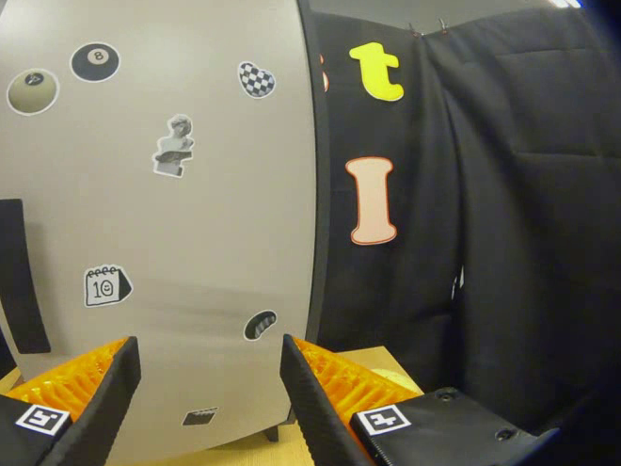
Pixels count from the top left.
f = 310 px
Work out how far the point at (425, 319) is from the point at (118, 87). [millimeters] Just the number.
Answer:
444
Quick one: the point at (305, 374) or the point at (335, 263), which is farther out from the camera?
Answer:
point at (335, 263)
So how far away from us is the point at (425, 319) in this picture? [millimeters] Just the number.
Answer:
398
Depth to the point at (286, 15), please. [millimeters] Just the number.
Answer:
114
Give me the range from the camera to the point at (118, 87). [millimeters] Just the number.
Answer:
77
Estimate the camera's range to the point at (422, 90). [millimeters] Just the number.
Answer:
381
